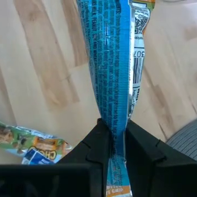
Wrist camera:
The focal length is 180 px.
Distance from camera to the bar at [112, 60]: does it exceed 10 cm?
No.
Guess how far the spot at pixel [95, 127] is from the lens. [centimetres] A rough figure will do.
About 9 cm.
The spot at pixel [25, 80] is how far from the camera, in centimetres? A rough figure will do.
About 25 cm.
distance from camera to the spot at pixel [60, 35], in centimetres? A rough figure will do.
About 26 cm.
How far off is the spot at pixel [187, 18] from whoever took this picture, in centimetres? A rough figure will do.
About 28 cm.
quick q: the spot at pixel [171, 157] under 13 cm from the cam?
Yes.
